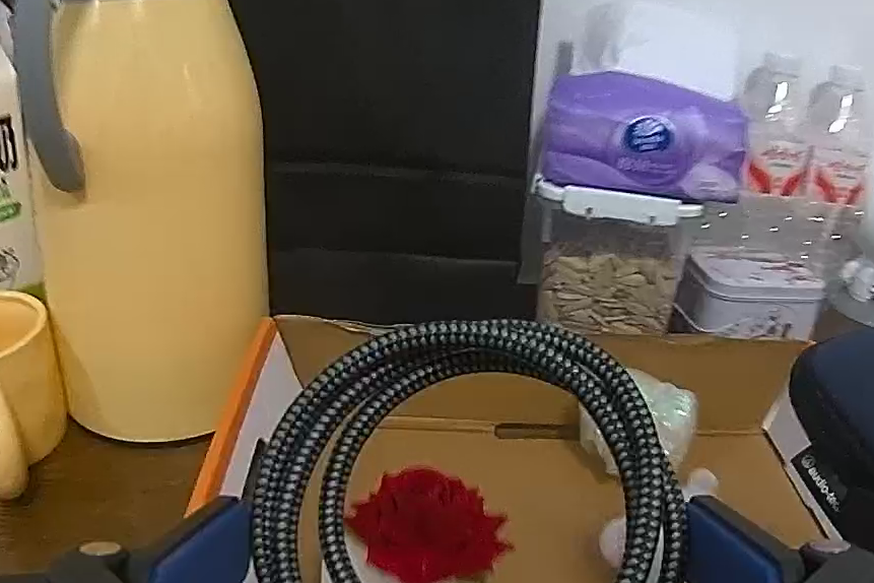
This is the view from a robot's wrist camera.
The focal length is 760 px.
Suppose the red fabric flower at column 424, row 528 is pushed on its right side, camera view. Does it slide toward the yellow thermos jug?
yes

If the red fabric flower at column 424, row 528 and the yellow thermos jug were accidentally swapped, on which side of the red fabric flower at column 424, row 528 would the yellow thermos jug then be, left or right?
right

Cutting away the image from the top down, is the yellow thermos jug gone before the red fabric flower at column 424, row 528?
yes

